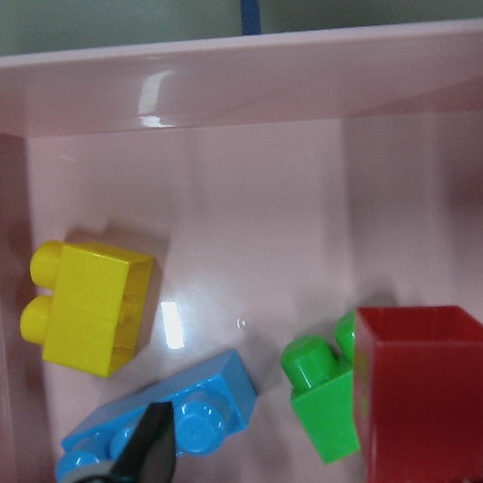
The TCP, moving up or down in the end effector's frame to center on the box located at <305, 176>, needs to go 3 inches up.
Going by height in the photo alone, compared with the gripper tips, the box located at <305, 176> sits higher.
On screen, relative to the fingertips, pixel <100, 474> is lower.
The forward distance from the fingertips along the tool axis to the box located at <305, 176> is 4 inches.
